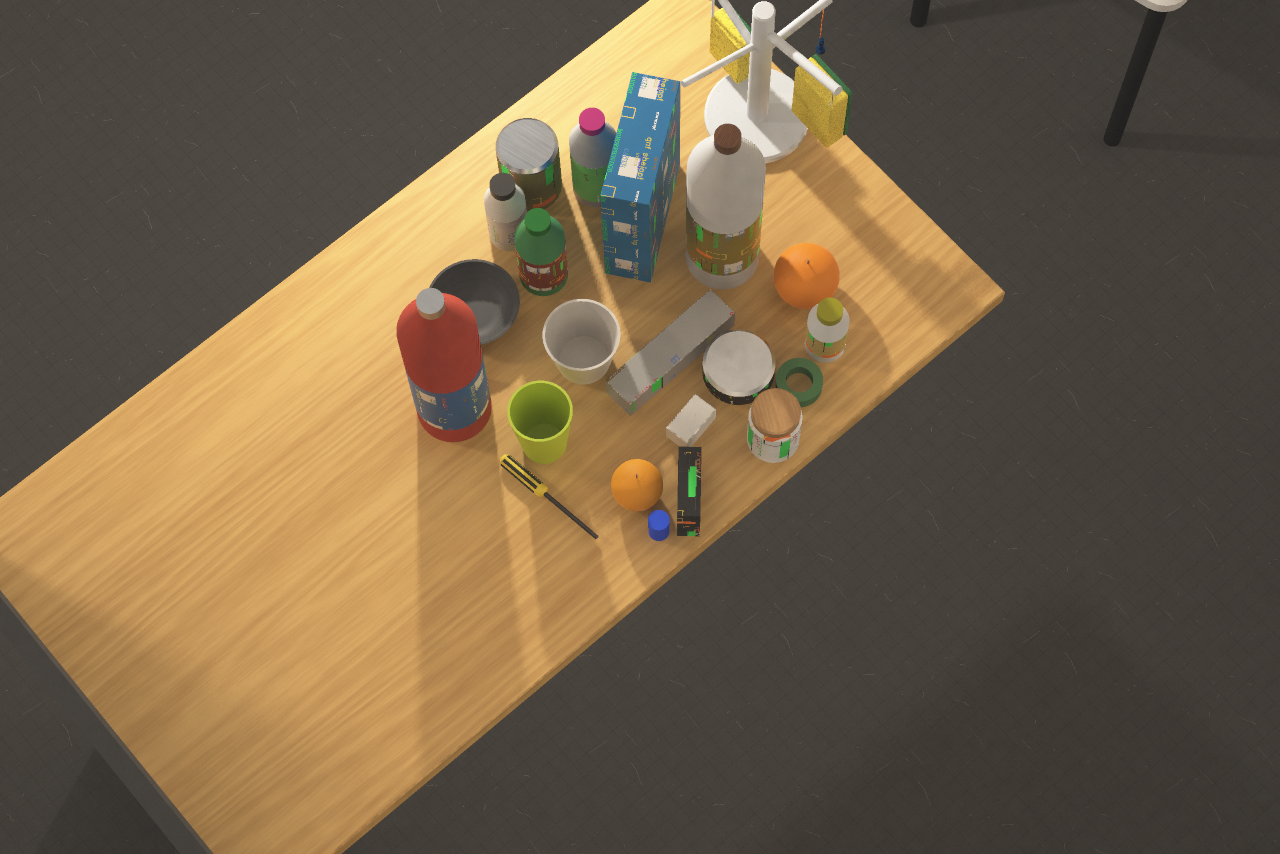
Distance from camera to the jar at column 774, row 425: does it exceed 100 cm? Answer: Yes
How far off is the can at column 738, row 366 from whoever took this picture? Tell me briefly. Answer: The camera sees the can at column 738, row 366 at a depth of 289 cm.
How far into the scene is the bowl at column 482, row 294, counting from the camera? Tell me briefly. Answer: The bowl at column 482, row 294 lies at roughly 296 cm from the camera.
